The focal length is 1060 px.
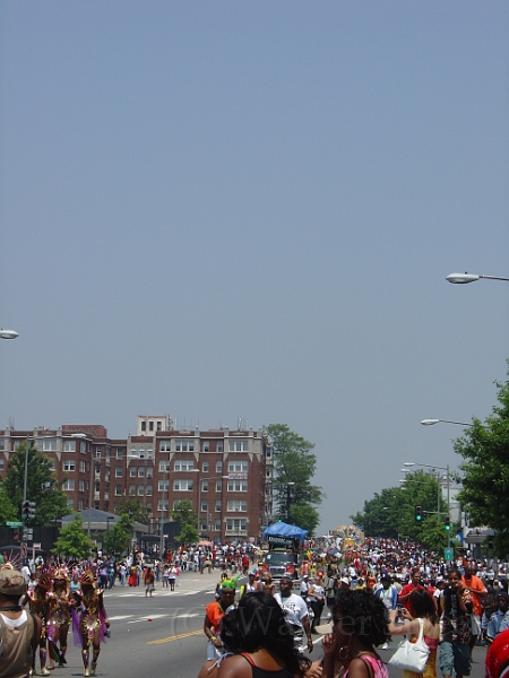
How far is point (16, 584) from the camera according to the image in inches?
323

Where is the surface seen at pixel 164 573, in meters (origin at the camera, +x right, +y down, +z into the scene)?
(-5.37, 14.02, 63.12)

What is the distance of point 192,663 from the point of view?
60.8 feet

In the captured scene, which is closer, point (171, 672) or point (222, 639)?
point (222, 639)

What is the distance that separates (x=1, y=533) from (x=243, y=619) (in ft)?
191

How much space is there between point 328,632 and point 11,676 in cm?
242

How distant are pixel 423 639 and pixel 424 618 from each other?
0.25 meters

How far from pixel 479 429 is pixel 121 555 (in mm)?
48151

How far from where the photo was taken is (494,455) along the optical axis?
3456cm

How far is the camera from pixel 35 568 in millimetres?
46719

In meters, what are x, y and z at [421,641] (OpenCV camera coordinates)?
(1.64, 2.97, 10.38)

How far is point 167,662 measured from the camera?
1867 centimetres

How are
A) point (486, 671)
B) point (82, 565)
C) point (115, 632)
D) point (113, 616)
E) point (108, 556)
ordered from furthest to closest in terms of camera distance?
point (108, 556) > point (82, 565) > point (113, 616) > point (115, 632) > point (486, 671)

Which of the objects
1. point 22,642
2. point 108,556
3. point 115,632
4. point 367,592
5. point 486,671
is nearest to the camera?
point 486,671

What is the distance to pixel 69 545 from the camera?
208 ft

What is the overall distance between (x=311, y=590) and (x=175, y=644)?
164 inches

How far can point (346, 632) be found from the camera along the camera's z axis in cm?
647

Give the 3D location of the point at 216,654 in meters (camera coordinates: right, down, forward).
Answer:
(-0.50, 4.20, 14.04)

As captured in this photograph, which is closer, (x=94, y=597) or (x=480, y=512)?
(x=94, y=597)

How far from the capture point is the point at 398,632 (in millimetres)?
9711

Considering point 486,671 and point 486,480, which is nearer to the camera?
point 486,671

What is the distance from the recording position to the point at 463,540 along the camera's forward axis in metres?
64.6

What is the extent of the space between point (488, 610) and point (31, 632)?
19035 mm
